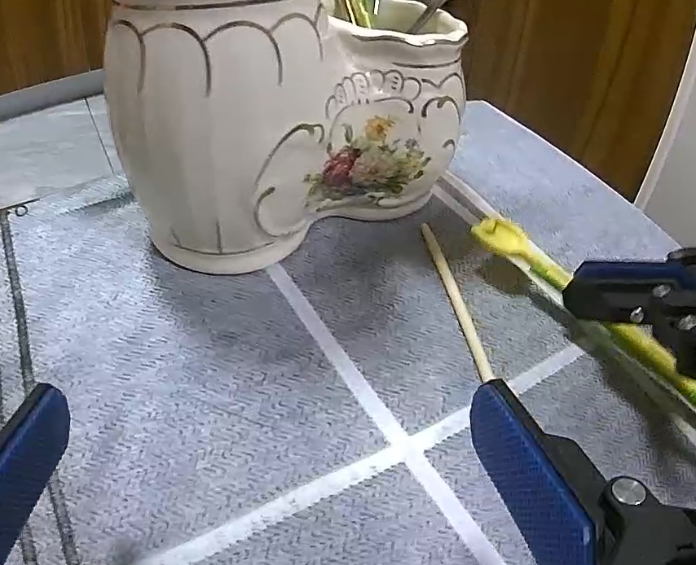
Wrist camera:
The distance from the camera to point (614,329) is 8.1 in.
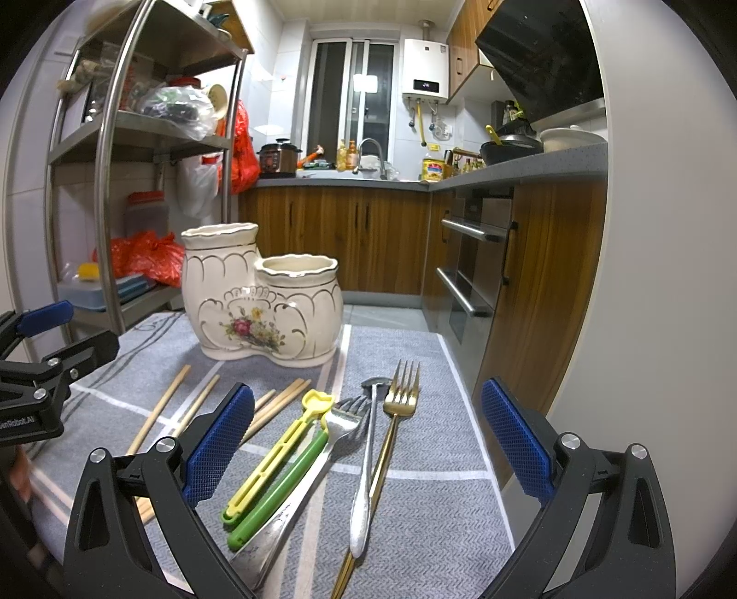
The distance from the camera to point (501,247) is 25.2 in.
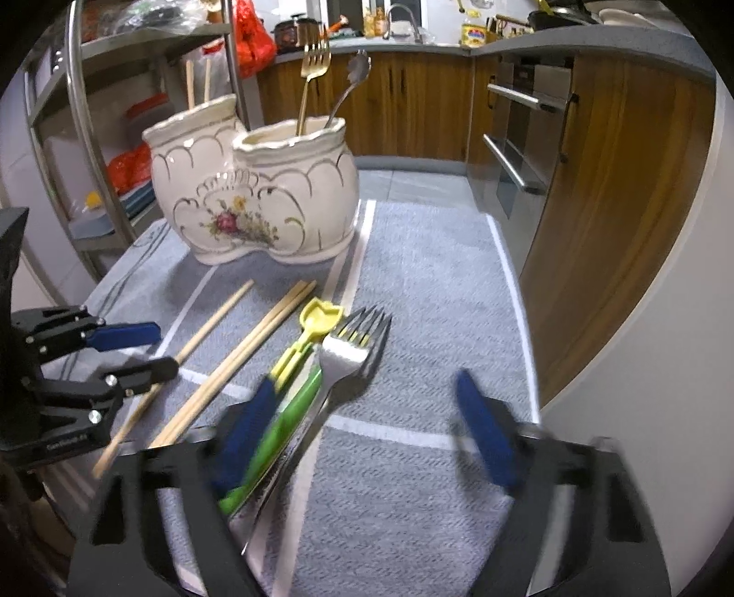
The distance from the camera to point (548,295) is 19.9 in.
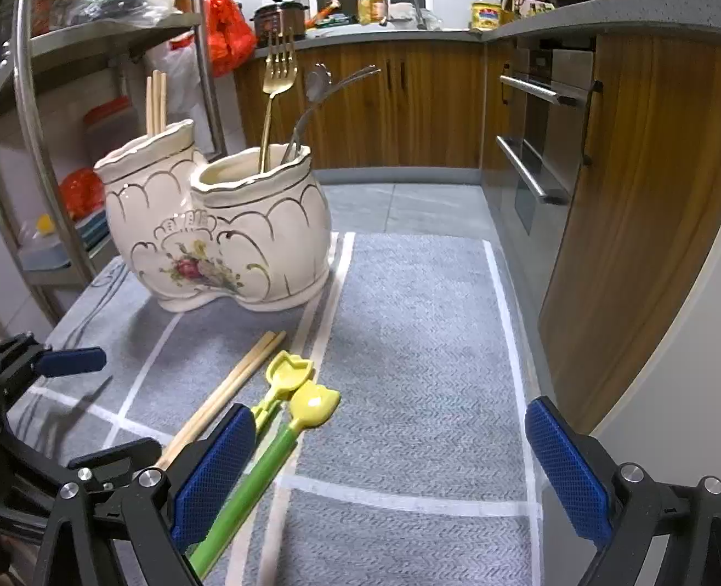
The distance from the camera to point (312,294) is 9.3 in.
